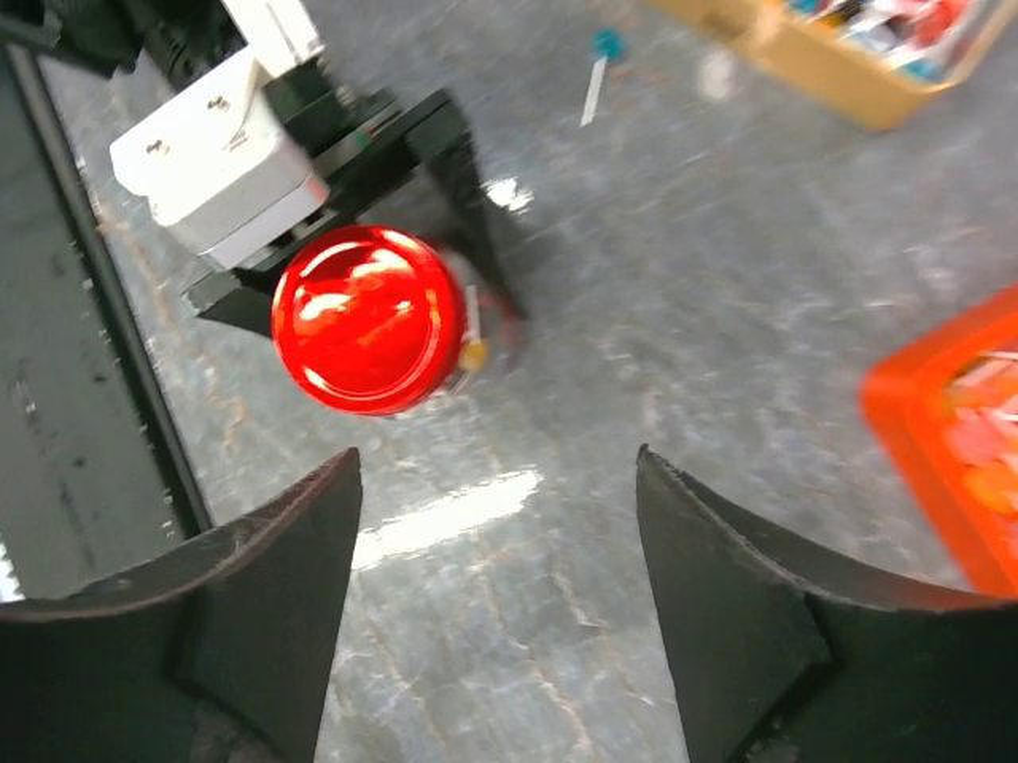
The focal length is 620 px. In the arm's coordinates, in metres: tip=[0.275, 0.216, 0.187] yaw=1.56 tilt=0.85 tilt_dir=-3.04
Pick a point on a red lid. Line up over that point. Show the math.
Red lid: at (369, 313)
Spot straight below the gripper: (547, 416)
Offset right in the image: about -0.049 m
Offset up in the image: about 0.042 m
Image right, in the arm's axes = (cos(yaw), sin(yaw)) = (cos(1.56), sin(1.56)) = (0.011, 1.000)
Image up, in the arm's axes = (-sin(yaw), cos(yaw)) = (-1.000, 0.011)
Move = offset right * image right + offset up * image up = -0.049 * (0.011, 1.000) + 0.042 * (-1.000, 0.011) = (-0.043, -0.049) m
Goal = tip + move = (0.275, 0.216) + (-0.043, -0.049) = (0.232, 0.167) m
Length of the move = sqrt((-0.043)^2 + (-0.049)^2) = 0.065 m
Lined up to begin with (within 0.02 m)? 0.065 >= 0.02, so no
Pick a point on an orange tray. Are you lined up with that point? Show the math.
Orange tray: at (907, 406)
Spot straight below the gripper: (547, 416)
Offset right in the image: about 0.154 m
Offset up in the image: about 0.008 m
Image right, in the arm's axes = (cos(yaw), sin(yaw)) = (cos(1.56), sin(1.56)) = (0.011, 1.000)
Image up, in the arm's axes = (-sin(yaw), cos(yaw)) = (-1.000, 0.011)
Move = offset right * image right + offset up * image up = 0.154 * (0.011, 1.000) + 0.008 * (-1.000, 0.011) = (-0.006, 0.154) m
Goal = tip + move = (0.275, 0.216) + (-0.006, 0.154) = (0.269, 0.370) m
Length of the move = sqrt((-0.006)^2 + 0.154^2) = 0.154 m
Lined up (within 0.02 m)? 0.154 >= 0.02, so no
